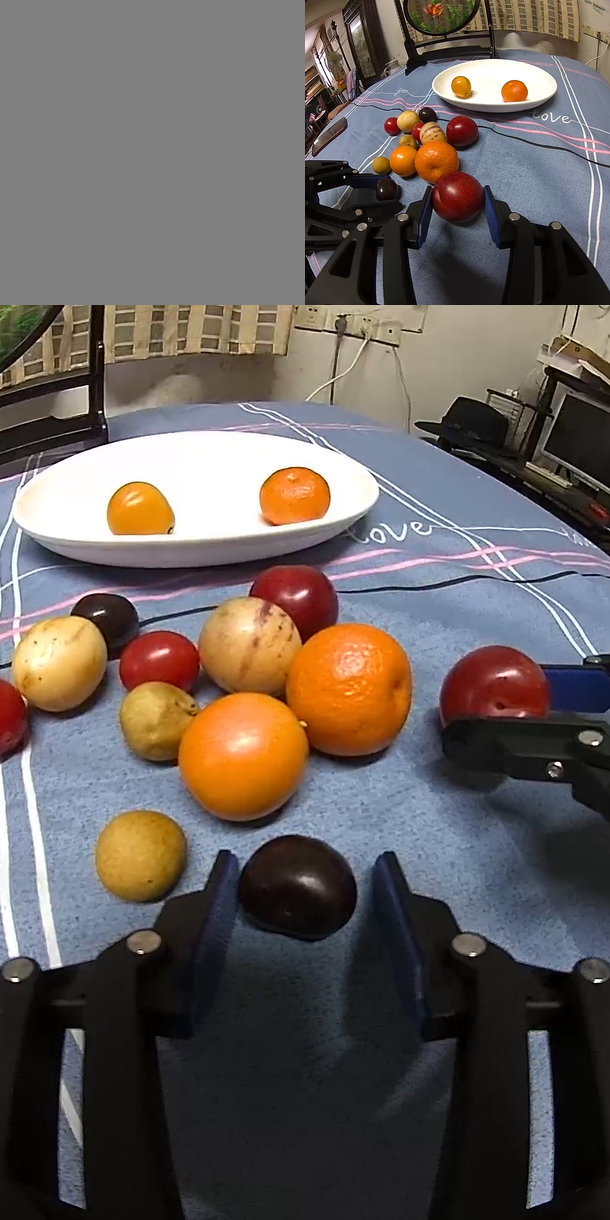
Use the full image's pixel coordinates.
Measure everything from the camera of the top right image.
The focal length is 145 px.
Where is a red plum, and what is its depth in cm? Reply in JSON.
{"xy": [458, 196], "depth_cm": 9.9}
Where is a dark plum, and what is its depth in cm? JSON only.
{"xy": [386, 189], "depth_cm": 14.1}
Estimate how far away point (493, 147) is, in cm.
17.3
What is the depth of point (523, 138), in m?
0.17
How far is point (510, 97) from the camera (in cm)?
20.3
